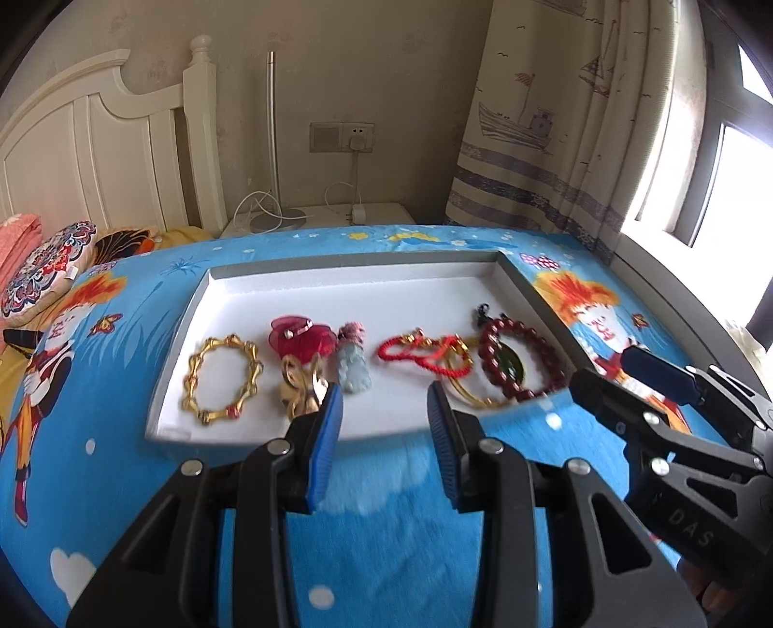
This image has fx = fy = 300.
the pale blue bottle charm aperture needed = 20 mm
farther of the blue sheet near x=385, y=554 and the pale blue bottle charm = the pale blue bottle charm
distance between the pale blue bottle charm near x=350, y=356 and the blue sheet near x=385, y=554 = 127 mm
